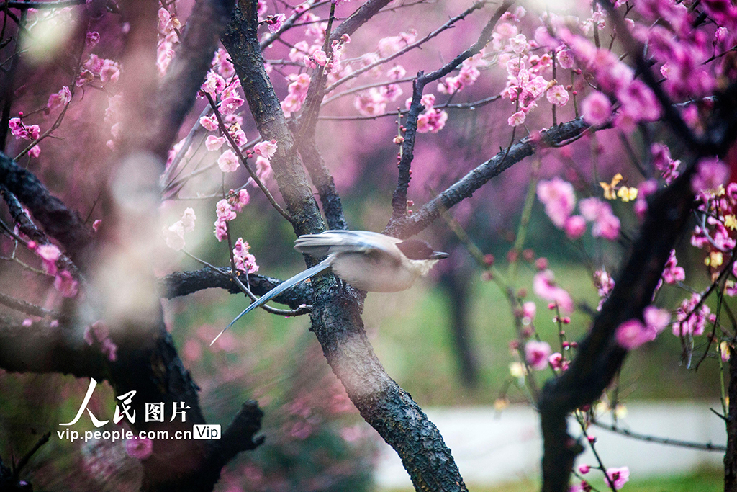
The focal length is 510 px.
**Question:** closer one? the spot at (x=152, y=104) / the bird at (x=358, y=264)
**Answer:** the spot at (x=152, y=104)

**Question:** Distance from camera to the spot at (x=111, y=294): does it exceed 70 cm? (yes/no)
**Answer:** no

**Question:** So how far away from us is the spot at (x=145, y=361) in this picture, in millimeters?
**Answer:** 590 mm

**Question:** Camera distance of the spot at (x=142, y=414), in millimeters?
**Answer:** 645 mm

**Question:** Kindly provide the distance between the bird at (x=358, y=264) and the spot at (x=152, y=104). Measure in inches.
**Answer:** 11.5 in

